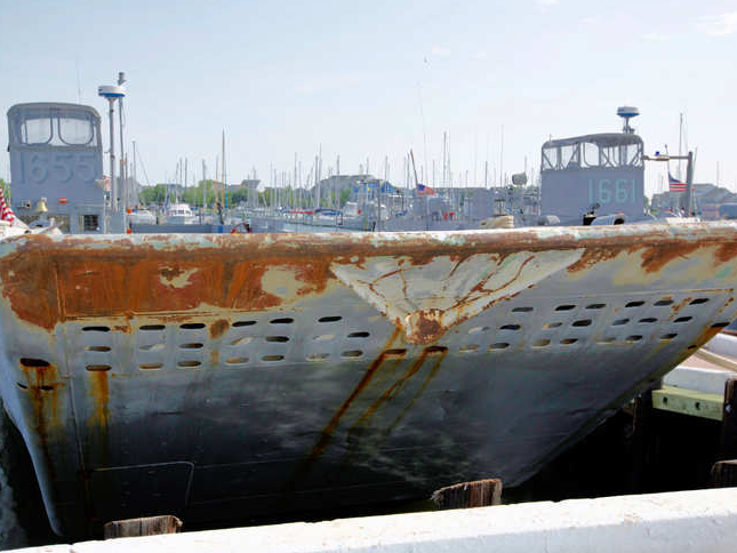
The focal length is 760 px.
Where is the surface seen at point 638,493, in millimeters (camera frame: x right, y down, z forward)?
(2625, 2108, 7368)

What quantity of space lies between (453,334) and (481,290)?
40 cm

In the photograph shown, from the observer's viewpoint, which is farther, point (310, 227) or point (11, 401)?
point (310, 227)

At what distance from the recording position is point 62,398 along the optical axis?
4.60m

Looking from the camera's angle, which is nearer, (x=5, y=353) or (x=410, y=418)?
(x=5, y=353)

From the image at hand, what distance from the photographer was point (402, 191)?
4200cm

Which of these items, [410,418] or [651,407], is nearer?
[410,418]

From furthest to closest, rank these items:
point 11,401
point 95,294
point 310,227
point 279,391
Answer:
1. point 310,227
2. point 11,401
3. point 279,391
4. point 95,294

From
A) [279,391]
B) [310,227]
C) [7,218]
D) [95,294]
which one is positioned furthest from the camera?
[310,227]

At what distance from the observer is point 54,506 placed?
18.1 ft

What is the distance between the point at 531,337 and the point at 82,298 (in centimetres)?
281

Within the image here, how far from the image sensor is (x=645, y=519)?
3.44 m

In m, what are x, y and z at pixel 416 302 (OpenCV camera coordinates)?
(0.29, 0.15, 4.55)

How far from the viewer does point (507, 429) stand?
6.11 m

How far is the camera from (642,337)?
5.43 metres

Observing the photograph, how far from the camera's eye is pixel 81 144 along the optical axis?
19.5m

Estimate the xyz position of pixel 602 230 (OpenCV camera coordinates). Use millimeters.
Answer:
(1395, -275, 4513)

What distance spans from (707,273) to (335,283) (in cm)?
251

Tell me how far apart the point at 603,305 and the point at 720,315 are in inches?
45.1

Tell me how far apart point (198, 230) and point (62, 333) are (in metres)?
25.3

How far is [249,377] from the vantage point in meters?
4.74

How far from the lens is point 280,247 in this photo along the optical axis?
402 centimetres

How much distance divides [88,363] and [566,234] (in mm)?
2857
